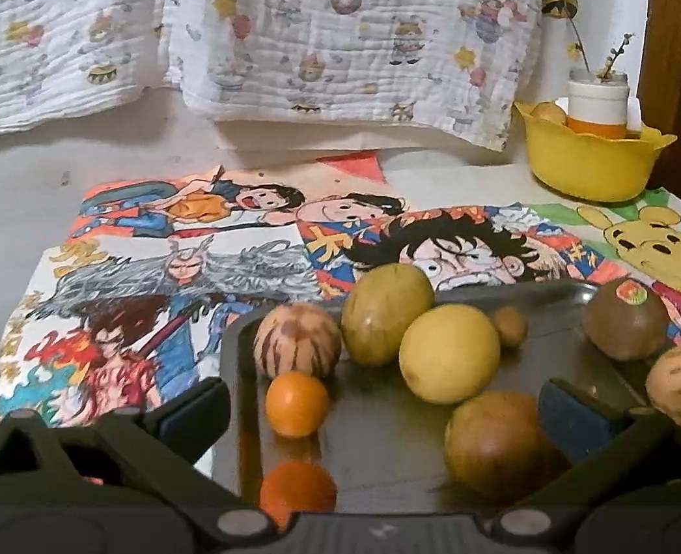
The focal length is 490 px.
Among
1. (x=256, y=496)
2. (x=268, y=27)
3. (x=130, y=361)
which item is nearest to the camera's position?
(x=256, y=496)

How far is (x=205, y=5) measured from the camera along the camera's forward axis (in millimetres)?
417

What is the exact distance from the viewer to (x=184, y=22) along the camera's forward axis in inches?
16.94

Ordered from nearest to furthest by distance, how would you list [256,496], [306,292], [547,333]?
[256,496]
[547,333]
[306,292]

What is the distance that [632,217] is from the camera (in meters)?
0.523

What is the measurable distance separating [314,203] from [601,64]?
20.12 inches

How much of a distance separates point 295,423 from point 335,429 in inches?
1.14

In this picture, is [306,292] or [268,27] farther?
[268,27]

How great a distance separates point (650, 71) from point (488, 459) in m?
0.653

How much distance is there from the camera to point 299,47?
50.1cm

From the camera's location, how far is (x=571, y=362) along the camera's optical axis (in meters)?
0.302

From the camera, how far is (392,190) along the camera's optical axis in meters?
0.573

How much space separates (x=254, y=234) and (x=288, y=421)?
0.254m

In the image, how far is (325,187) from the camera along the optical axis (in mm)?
578

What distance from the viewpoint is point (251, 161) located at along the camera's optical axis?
0.587 m

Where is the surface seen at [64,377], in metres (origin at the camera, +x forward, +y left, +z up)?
(0.277, 0.183, -0.066)

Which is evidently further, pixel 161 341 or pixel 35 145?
pixel 35 145

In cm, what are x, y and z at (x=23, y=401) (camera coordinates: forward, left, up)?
(25.8, 20.8, -8.1)

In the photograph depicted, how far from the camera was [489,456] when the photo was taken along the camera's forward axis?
18.8 centimetres

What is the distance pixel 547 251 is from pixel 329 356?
27.2 centimetres

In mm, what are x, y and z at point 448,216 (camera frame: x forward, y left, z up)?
(497, -114, 64)

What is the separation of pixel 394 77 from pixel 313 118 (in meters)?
0.114

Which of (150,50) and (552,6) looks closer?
(150,50)
